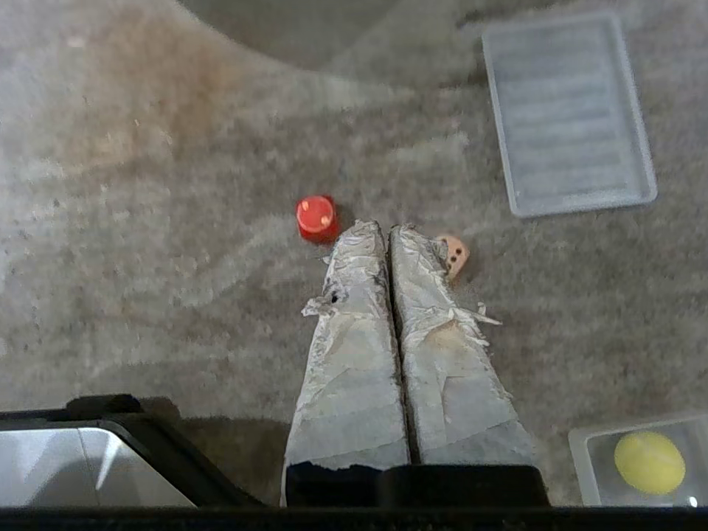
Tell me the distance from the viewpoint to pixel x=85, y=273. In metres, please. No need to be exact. Looks like 0.66 m.
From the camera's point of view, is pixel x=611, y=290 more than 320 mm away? Yep
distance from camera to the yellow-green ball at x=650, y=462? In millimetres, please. Somewhere near 521 mm.
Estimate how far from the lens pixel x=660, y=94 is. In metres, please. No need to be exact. Close to 0.65 m.
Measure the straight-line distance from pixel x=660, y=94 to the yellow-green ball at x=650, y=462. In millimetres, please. Somewhere around 478 mm.
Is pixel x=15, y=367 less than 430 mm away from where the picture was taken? Nope
